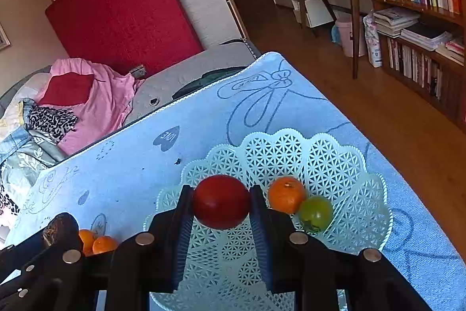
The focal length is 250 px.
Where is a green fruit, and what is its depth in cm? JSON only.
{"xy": [315, 212], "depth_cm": 19.3}
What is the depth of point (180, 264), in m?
0.08
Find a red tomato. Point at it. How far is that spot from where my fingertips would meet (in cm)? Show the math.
Where the fingertips would meet: at (221, 199), depth ≈ 12.9 cm
Red tomato: at (221, 202), depth ≈ 11.3 cm
Forward = object depth − fingertip depth = 11.3 − 12.9 = -1.6 cm
Right of the fingertips ≈ 0.0 cm
Down from the fingertips ≈ -0.3 cm
Distance = √(forward² + right² + down²) = √((-1.6)² + 0.0² + (-0.3)²) = 1.6 cm
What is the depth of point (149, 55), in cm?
299.3
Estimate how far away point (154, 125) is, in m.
0.56
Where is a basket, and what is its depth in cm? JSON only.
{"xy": [341, 158], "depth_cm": 21.7}
